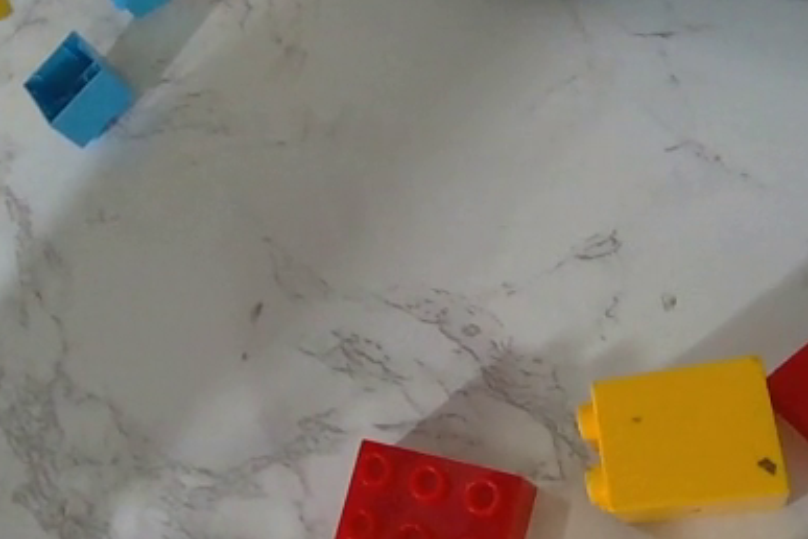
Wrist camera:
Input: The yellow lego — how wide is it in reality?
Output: 0.039 metres
